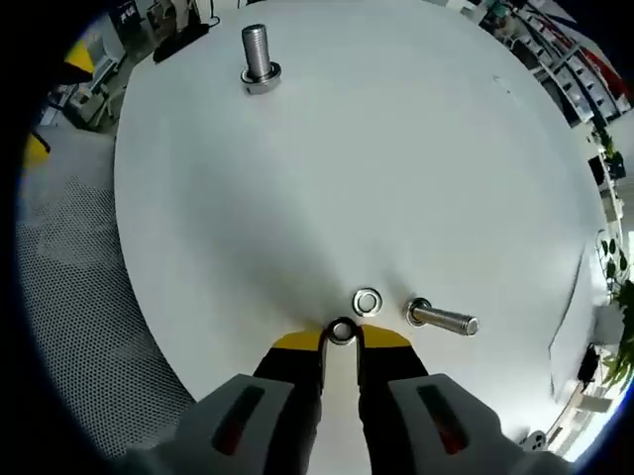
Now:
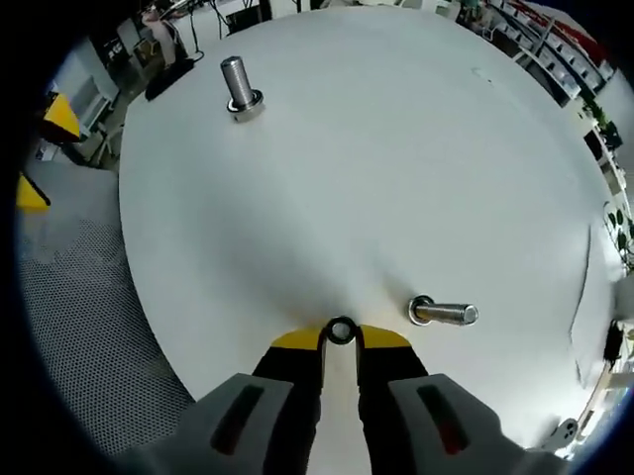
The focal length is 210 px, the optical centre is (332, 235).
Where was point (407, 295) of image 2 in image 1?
[407, 296]
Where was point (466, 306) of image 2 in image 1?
[469, 318]
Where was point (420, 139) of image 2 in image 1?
[438, 139]
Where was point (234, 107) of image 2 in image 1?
[248, 78]
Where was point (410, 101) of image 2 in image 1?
[432, 99]
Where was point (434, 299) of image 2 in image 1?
[431, 303]
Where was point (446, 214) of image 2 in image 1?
[453, 220]
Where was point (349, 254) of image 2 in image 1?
[354, 249]
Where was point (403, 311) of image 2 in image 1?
[401, 311]
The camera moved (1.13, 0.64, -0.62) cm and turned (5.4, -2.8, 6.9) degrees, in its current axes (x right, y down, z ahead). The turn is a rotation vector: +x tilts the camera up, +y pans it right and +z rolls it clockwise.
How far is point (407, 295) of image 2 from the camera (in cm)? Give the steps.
Same point in image 1: (407, 296)
Lens distortion: too large to triangulate
Depth by eye ≈ 12.8 cm
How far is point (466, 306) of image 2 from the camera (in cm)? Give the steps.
Same point in image 1: (469, 318)
Lens distortion: too large to triangulate
Depth by eye ≈ 7.1 cm
